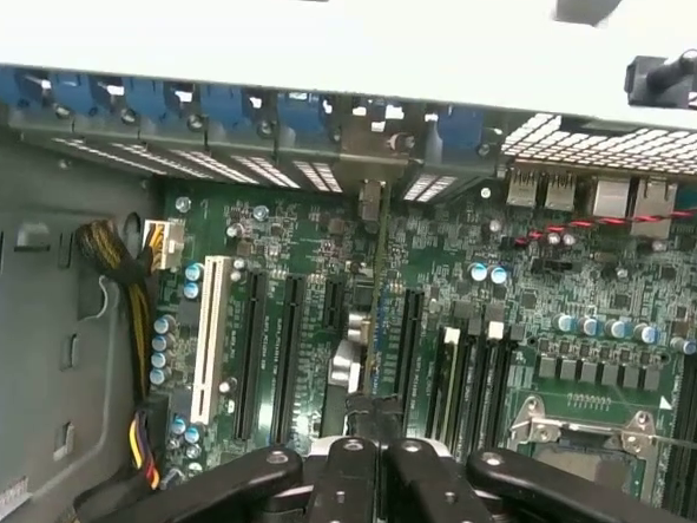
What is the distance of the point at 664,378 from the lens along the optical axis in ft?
0.772

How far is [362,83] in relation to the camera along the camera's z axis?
8.9 centimetres

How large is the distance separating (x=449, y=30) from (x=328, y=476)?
0.091m

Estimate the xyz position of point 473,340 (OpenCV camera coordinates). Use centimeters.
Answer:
(6.1, 3.9, 22.8)

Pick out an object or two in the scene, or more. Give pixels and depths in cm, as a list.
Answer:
- green motherboard (556,298): 23.7 cm

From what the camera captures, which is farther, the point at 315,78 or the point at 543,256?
the point at 543,256

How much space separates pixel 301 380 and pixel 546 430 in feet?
0.421

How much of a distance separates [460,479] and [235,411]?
0.576 feet

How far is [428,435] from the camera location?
24.0 cm

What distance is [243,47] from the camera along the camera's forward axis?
0.090 m

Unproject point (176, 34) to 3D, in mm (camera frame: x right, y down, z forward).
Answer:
(-34, -44, 90)

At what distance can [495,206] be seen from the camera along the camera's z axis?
0.773 ft

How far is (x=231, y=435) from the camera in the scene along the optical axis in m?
0.246

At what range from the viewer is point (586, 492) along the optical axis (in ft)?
0.288

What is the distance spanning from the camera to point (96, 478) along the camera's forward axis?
218 mm

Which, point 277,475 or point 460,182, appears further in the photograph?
point 460,182

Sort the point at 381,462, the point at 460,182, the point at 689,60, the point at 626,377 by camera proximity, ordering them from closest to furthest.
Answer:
the point at 689,60 → the point at 381,462 → the point at 460,182 → the point at 626,377

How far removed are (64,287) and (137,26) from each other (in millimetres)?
131
